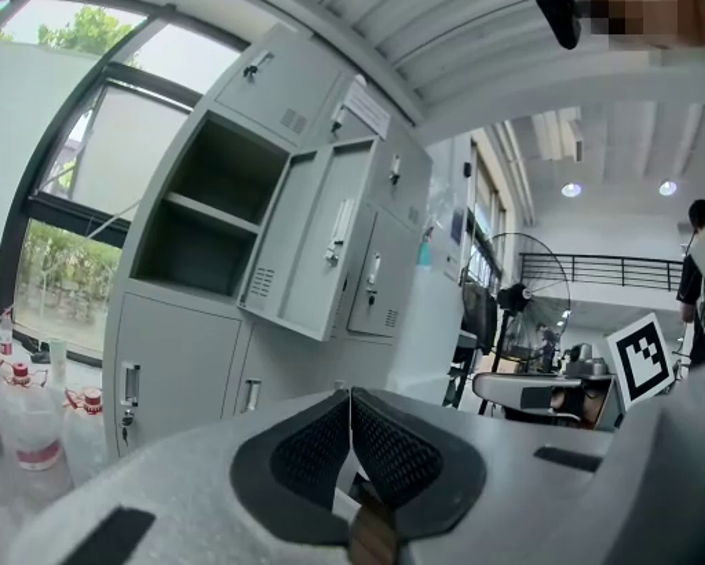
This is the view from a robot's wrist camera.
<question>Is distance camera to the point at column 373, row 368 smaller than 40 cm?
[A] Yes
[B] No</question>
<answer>B</answer>
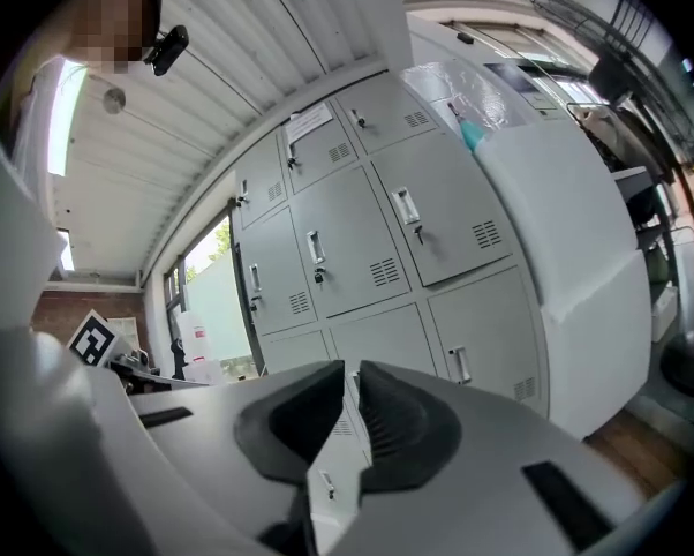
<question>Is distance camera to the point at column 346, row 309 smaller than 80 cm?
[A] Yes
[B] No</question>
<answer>A</answer>
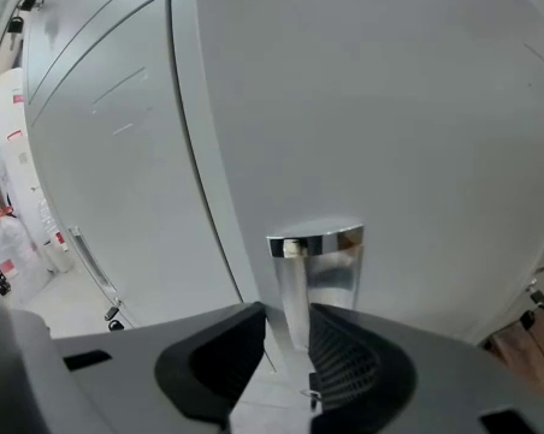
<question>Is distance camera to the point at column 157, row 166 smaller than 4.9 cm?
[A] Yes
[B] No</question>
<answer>B</answer>
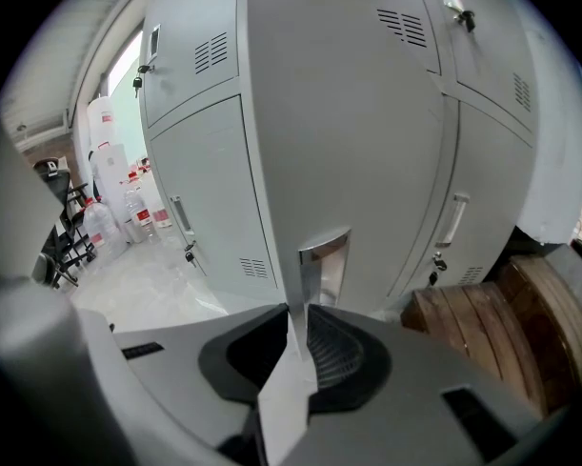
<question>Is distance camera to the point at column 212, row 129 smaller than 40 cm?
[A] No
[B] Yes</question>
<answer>B</answer>
